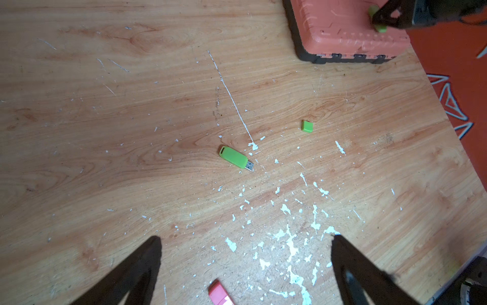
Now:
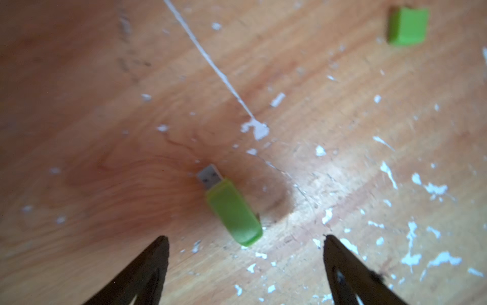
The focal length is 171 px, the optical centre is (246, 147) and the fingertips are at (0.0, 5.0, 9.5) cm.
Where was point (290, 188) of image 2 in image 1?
[263, 173]
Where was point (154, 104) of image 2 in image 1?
[220, 128]
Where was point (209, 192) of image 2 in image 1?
[231, 165]
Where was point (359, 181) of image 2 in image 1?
[291, 178]
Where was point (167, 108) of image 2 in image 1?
[223, 130]
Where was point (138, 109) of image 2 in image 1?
[214, 128]
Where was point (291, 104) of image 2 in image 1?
[267, 140]
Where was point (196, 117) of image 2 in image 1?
[233, 136]
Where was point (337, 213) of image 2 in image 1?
[281, 190]
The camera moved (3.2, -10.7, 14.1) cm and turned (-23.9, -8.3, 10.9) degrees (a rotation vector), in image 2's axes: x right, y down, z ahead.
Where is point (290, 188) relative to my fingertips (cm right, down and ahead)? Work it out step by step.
In image 1: (263, 173)
Lens distortion: small
Corrected for the turn = (263, 173) rotated by (23.9, 8.3, -10.9) degrees = (287, 94)
Shift in y = 94 − 188 = -94 px
Pixels from centre = 94 − 147 = -53 px
Depth = (focal length × move down − pixels from centre × move ahead) / shift = (171 × (-10.7) − (-53) × 14.1) / (-94) = (-1829.7 − (-747.3)) / (-94) = -1082.4 / (-94) = 11.5 cm
Right of the camera ≈ 2.9 cm
Down from the camera ≈ 2.6 cm
From the fingertips = (right, down, depth) − fingertips = (2.9, 2.6, 11.5) − (0.0, 5.0, 9.5) = (2.9, -2.4, 2.0) cm
Between the fingers? no
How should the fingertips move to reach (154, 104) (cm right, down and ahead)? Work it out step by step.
In image 1: (220, 128)
Lens distortion: small
Corrected for the turn = (220, 128) rotated by (23.9, 8.3, -10.9) degrees = (232, 52)
Shift in x = 232 − 154 = 78 px
Pixels from centre = 232 − 246 = -14 px
Depth = (focal length × move right − pixels from centre × move ahead) / shift = (171 × 3.2 − (-14) × 14.1) / 78 = (547.2 − (-197.4)) / 78 = 744.6 / 78 = 9.5 cm
Right of the camera ≈ -5.1 cm
Down from the camera ≈ -2.2 cm
From the fingertips = (right, down, depth) − fingertips = (-5.1, -2.2, 9.5) − (0.0, 5.0, 9.5) = (-5.1, -7.2, 0.0) cm
Between the fingers? no
